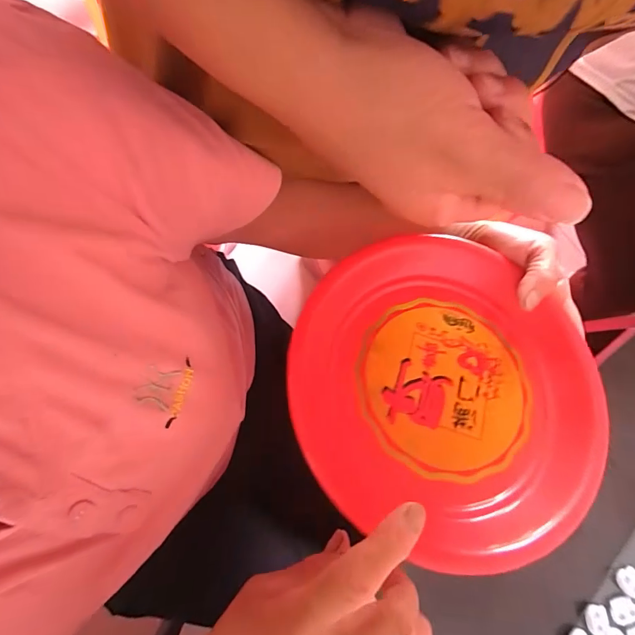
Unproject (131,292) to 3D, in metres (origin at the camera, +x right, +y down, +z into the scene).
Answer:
(-0.099, -0.013, 0.215)

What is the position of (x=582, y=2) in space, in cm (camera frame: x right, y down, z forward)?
(8.9, -10.6, 13.7)

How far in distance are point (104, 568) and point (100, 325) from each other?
187 millimetres

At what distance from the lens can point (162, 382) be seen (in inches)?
9.71

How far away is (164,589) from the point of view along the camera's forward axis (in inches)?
16.82

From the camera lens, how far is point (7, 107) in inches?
5.94

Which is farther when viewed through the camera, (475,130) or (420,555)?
(420,555)

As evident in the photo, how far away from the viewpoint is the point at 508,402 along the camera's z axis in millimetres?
310

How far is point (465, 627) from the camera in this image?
347mm

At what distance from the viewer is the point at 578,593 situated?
343 millimetres

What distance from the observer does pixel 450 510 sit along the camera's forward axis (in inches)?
10.63

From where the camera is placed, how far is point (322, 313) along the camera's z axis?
0.970 feet

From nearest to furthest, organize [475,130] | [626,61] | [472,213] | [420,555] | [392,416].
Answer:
[475,130]
[472,213]
[420,555]
[392,416]
[626,61]

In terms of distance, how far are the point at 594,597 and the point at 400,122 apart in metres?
0.420

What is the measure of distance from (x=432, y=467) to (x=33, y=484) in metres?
0.233

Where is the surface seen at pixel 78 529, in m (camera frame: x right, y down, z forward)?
(-0.143, 0.127, 0.243)

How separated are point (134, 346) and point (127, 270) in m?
0.042

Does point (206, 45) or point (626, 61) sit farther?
point (626, 61)

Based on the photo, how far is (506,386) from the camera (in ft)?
1.032

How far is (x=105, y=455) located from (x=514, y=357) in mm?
297

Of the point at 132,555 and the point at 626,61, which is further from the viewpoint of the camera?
the point at 626,61

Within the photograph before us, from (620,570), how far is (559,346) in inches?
8.04

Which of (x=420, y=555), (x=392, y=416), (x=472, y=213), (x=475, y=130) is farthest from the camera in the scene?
(x=392, y=416)
